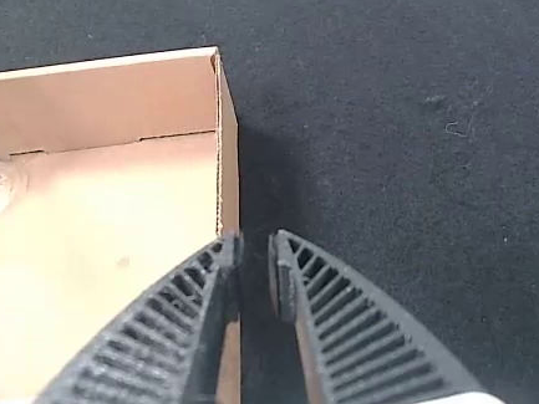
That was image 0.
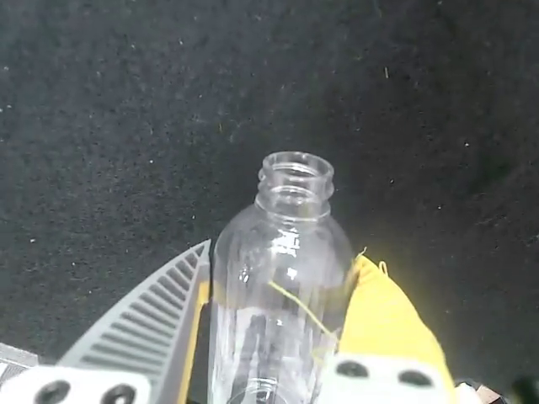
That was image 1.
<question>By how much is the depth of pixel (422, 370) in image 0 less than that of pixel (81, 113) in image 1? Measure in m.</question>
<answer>0.033</answer>
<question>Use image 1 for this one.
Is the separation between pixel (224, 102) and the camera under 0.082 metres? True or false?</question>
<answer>False.</answer>
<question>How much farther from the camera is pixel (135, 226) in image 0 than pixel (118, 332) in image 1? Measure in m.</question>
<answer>0.176</answer>
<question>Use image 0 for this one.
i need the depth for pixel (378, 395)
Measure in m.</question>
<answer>0.089</answer>
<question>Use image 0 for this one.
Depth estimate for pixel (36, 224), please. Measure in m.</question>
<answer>0.274</answer>
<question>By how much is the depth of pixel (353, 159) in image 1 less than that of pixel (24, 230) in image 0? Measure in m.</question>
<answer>0.132</answer>
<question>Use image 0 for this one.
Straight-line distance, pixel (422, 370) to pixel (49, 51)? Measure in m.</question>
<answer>0.321</answer>
